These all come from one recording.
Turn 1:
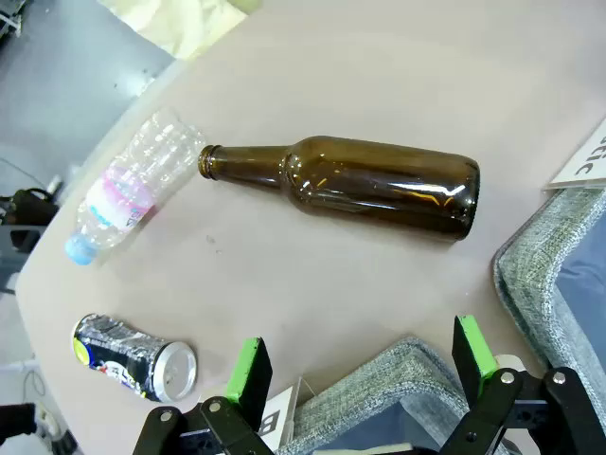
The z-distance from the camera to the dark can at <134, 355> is 9 inches.
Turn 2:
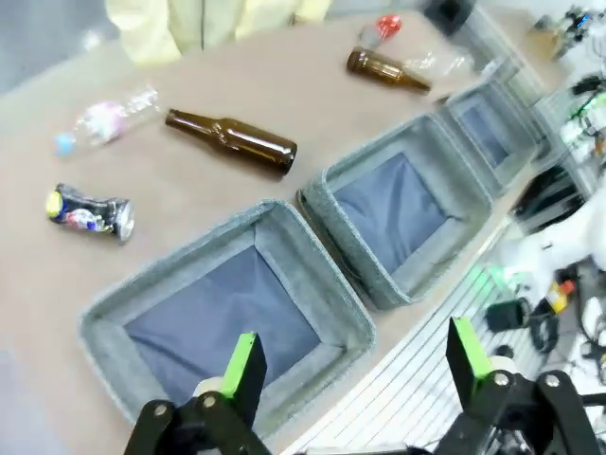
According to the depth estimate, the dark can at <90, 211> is 14 inches from the camera.
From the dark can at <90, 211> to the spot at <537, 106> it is 69 inches.
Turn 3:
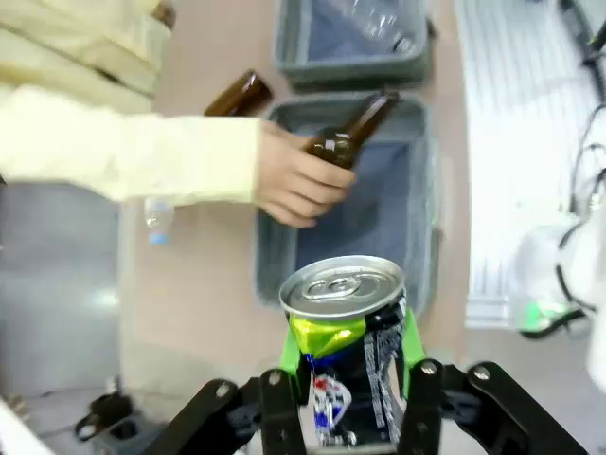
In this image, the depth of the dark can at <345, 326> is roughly 5 inches.
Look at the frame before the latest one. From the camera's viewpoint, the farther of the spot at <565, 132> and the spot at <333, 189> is the spot at <565, 132>.
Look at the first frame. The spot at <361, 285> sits 10 inches from the camera.
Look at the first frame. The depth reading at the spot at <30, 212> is 51 inches.
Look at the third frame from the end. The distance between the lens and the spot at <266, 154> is 9 inches.
